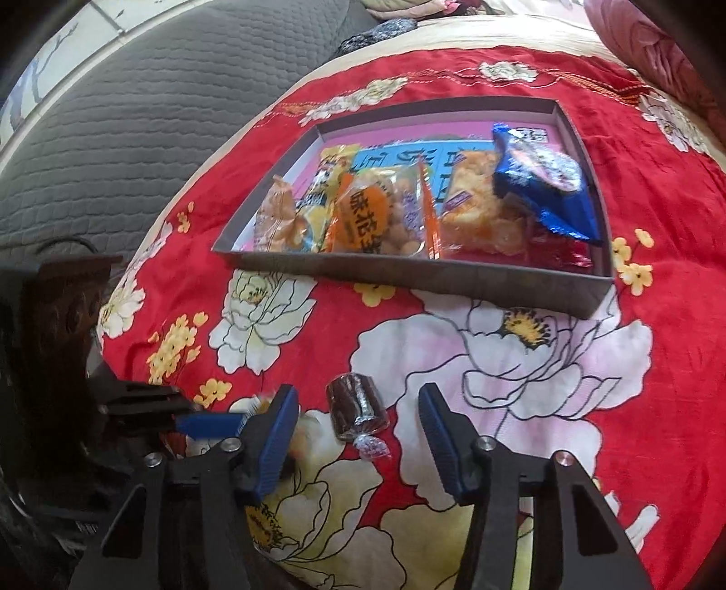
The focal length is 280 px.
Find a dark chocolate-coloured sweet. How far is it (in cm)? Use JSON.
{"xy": [354, 398], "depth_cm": 12.8}
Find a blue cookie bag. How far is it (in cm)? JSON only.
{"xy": [545, 179], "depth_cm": 9.6}
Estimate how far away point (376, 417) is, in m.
0.123
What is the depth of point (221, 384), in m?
0.190
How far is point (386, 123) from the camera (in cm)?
27.1
